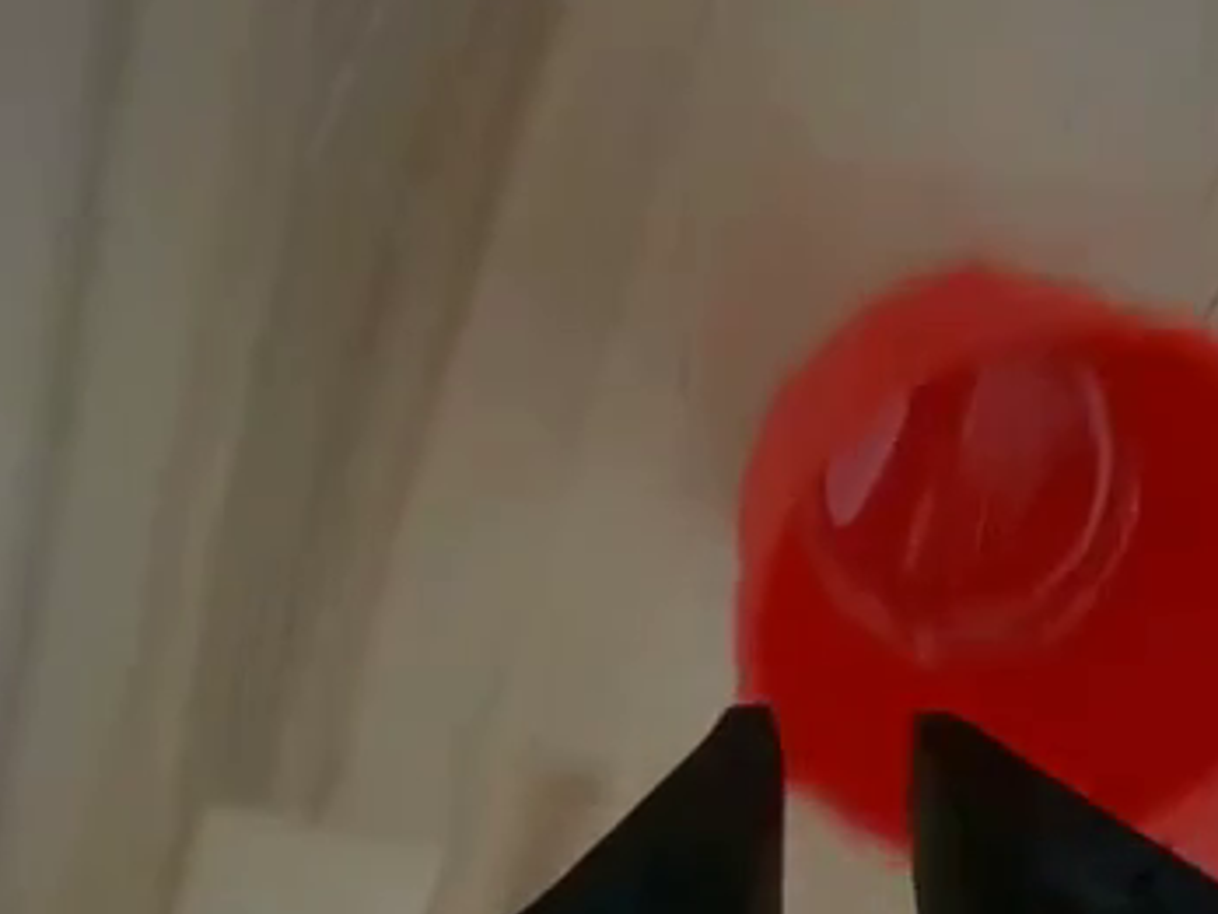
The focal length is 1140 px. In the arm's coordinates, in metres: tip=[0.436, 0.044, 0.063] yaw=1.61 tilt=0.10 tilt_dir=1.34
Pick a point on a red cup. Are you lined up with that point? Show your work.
Red cup: at (1044, 516)
Spot straight below the gripper: (792, 559)
Error right in the picture ≈ 0.039 m
Error up in the picture ≈ 0.002 m
Picture right, in the arm's axes = (cos(yaw), sin(yaw)) = (cos(1.61), sin(1.61)) = (-0.039, 0.999)
Picture up, in the arm's axes = (-sin(yaw), cos(yaw)) = (-0.999, -0.039)
Move = error right × picture right + error up × picture up = 0.039 × (-0.039, 0.999) + 0.002 × (-0.999, -0.039) = (-0.004, 0.039) m
New position = tip + move = (0.436, 0.044) + (-0.004, 0.039) = (0.432, 0.083) m
Distance to move = √((-0.004)² + 0.039²) = 0.039 m
Lined up (within 0.02 m)? 0.039 ≥ 0.02, so no
